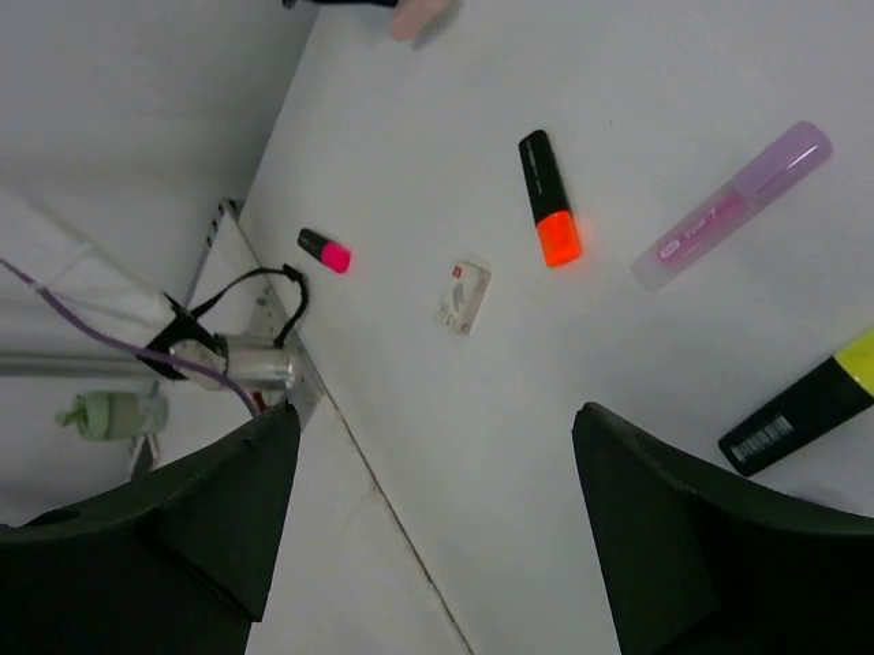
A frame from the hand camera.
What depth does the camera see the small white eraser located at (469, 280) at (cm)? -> About 43.2 centimetres.
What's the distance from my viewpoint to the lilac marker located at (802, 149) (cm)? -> About 27.3 centimetres.
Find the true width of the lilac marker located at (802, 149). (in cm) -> About 2.3 centimetres.
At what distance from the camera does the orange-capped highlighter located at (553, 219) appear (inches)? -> About 14.7 inches.
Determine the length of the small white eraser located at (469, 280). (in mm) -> About 55 millimetres.
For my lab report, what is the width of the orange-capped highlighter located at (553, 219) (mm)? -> About 24 millimetres.
